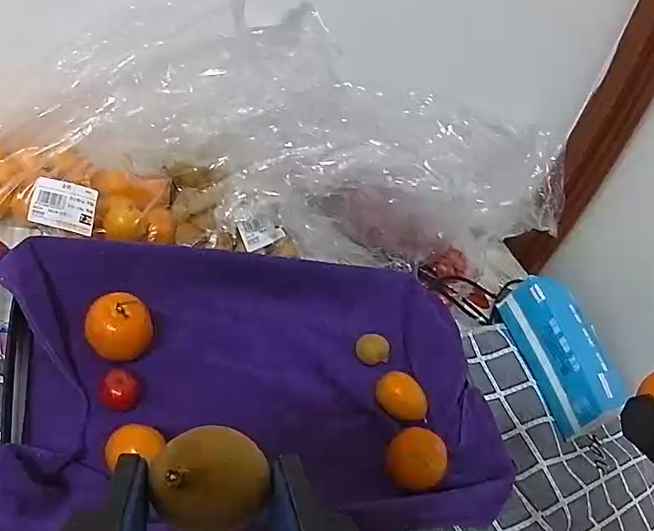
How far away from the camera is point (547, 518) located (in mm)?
361

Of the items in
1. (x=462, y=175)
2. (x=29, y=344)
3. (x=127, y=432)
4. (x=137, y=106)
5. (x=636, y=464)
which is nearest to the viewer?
(x=127, y=432)

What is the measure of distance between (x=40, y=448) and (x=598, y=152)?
29.37 inches

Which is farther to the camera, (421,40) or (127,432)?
(421,40)

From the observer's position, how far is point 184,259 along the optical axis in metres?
0.36

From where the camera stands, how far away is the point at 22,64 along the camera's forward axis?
36.3 centimetres

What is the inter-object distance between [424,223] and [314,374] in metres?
0.17

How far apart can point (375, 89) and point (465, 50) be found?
0.22 m

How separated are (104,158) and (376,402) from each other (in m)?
0.28

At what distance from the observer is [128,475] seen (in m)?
0.09

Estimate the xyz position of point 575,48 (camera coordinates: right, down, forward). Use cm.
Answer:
(33.6, -28.6, 58.3)

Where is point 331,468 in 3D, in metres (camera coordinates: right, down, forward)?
(0.006, 0.128, 0.316)

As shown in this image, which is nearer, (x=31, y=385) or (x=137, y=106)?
(x=31, y=385)

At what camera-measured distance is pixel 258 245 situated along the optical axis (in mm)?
422

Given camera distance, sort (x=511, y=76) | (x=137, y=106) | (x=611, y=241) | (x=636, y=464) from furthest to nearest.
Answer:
(x=611, y=241)
(x=511, y=76)
(x=636, y=464)
(x=137, y=106)

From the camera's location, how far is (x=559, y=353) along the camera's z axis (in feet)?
1.50

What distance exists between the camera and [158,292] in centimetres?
35.4

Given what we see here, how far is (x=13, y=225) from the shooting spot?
14.19 inches

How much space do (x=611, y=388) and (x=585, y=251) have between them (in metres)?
0.32

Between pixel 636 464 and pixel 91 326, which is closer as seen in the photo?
pixel 91 326

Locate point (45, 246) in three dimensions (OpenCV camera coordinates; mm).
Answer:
(-185, -17, 310)

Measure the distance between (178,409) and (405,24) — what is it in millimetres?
424

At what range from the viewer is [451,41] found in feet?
1.71
